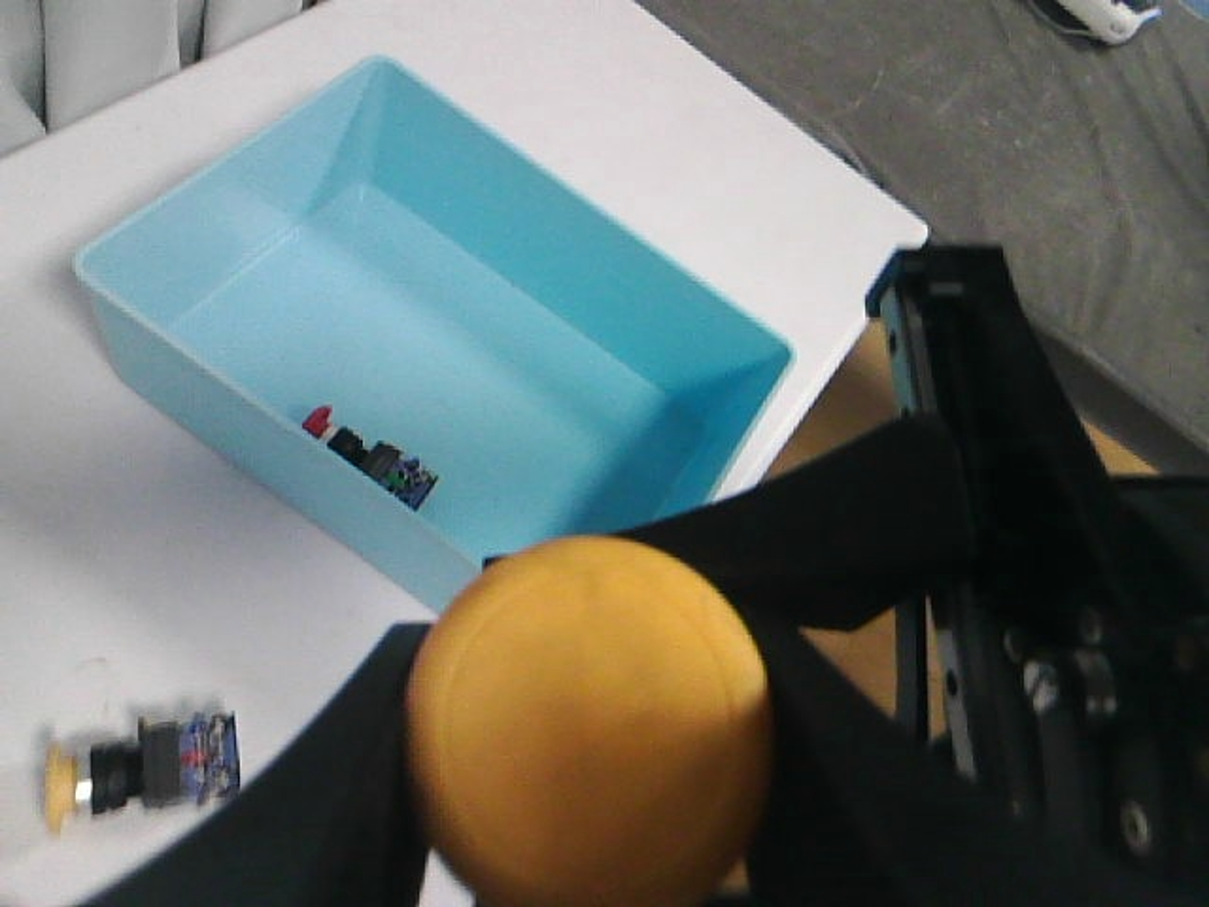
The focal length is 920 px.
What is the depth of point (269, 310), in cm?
56.7
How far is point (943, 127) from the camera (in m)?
1.010
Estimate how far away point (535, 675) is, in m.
0.091
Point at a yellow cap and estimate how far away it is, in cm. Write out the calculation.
Pixel: (590, 717)
Edges: (408, 721), (769, 721)
Apparent span = 769 − 408 = 361 px
Actual span ≈ 3.6 cm
Distance from the camera = focal length × actual span / apparent span = 920 × 3.6 / 361 = 9.2 cm
